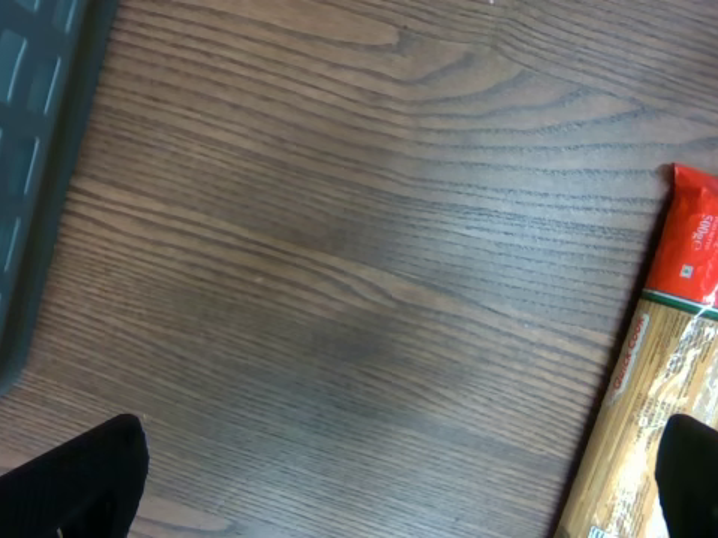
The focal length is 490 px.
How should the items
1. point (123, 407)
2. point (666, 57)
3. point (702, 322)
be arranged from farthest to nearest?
point (123, 407) → point (666, 57) → point (702, 322)

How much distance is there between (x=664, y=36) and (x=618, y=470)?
0.22 m

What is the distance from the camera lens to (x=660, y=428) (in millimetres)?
222

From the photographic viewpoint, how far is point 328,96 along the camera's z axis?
258mm

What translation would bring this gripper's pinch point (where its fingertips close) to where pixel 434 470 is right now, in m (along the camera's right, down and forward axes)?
(0.036, 0.077, 0.171)

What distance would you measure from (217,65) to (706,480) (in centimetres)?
27.0

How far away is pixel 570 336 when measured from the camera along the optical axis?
25.4cm

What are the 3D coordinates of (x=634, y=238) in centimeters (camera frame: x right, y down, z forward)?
(14.6, -1.6, 24.7)

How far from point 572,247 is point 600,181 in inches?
1.47

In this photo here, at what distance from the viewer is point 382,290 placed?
26.2 centimetres

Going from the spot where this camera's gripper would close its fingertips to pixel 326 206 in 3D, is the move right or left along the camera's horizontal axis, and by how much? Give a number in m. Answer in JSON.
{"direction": "left", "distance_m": 0.022}

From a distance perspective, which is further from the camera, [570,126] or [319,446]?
[319,446]

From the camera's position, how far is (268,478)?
0.904ft

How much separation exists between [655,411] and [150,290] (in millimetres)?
268

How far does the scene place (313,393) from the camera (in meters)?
0.27

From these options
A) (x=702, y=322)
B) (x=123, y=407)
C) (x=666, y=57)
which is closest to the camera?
(x=702, y=322)

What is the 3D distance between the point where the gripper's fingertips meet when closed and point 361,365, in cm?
17.2

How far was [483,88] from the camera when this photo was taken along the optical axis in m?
0.25

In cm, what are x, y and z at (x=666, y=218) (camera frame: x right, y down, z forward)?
(16.2, -2.6, 24.4)

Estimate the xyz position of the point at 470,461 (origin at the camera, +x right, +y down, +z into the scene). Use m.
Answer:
(0.062, 0.106, 0.263)

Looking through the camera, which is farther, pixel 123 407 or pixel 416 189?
pixel 123 407

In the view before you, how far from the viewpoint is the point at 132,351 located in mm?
278

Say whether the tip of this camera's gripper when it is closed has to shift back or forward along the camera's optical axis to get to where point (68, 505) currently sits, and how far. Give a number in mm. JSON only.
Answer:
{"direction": "back", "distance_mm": 19}

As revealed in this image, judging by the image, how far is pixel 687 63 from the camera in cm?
23.8

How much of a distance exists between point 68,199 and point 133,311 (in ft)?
0.23

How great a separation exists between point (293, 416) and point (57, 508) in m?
0.20

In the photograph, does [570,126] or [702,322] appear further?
[570,126]
